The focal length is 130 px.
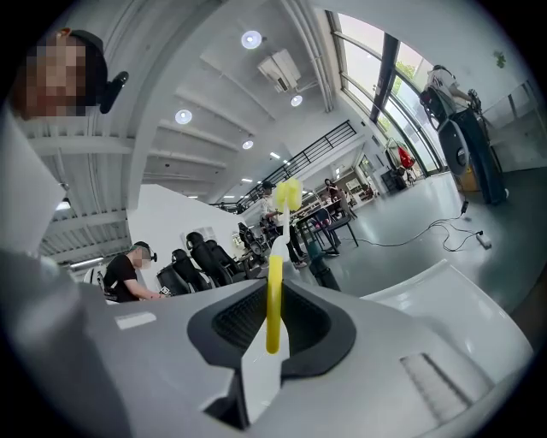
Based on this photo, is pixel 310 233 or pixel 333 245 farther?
pixel 310 233

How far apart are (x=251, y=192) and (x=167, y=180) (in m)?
5.06

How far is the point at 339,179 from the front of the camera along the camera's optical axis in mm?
6470

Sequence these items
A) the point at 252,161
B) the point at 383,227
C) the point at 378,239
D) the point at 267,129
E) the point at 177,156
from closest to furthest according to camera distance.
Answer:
the point at 378,239 < the point at 383,227 < the point at 177,156 < the point at 267,129 < the point at 252,161

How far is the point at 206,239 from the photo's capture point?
3.57 meters

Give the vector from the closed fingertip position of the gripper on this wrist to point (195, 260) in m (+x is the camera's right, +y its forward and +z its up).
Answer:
(-0.919, 1.182, -0.446)

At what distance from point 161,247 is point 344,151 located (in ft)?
22.80

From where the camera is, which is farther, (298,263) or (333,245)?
(298,263)

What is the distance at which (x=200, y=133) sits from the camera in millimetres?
4629

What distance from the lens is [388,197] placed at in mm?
3365

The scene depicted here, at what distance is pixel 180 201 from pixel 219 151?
4227 mm

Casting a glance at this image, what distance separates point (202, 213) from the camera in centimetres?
400.3

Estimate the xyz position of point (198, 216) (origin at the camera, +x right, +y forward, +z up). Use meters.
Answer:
(-2.497, 3.777, 0.004)

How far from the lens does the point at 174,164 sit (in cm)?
523.3

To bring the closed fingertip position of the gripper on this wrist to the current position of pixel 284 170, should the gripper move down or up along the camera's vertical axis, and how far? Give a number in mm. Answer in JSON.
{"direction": "up", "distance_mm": 2467}

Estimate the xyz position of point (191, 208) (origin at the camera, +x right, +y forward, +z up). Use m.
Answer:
(-2.726, 3.718, 0.281)

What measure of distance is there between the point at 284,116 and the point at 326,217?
6056 mm

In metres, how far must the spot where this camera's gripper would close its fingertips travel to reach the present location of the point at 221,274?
1.34

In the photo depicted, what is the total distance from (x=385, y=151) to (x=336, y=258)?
3.86m

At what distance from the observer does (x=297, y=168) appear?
602.3cm

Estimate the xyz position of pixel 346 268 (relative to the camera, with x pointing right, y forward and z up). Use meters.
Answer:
(0.802, 1.299, -0.583)

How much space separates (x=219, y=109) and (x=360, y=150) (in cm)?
660.0

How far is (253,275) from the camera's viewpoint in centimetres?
138.2

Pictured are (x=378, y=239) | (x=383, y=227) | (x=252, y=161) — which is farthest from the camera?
(x=252, y=161)

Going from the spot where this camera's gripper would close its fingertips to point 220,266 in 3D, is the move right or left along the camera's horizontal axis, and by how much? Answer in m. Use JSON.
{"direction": "left", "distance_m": 0.559}

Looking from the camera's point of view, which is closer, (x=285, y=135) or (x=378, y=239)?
(x=378, y=239)

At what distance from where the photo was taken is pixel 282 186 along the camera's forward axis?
0.630 feet
